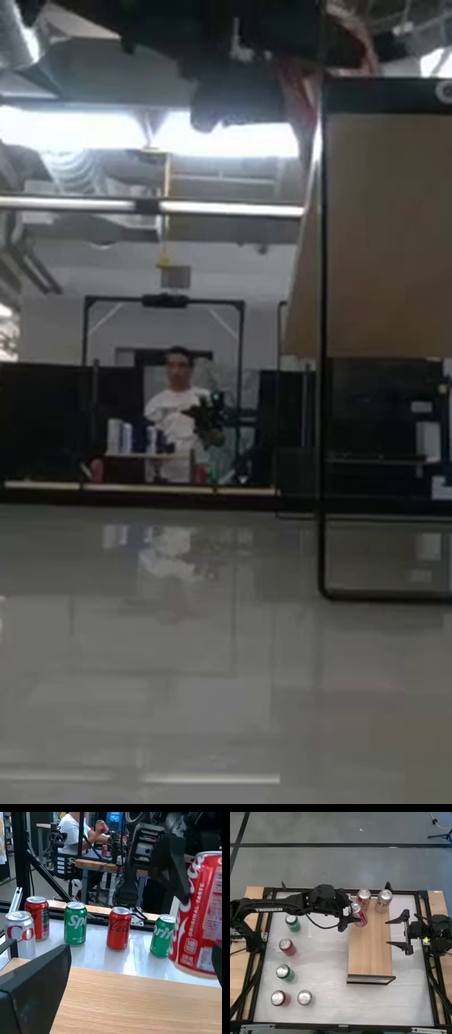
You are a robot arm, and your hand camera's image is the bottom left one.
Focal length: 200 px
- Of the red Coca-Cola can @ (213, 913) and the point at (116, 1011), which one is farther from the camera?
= point at (116, 1011)
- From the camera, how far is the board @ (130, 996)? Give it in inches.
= 10.1
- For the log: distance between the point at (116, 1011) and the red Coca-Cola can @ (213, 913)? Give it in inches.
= 6.1
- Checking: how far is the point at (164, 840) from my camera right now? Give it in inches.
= 9.3
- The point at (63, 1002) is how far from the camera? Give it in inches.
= 9.4
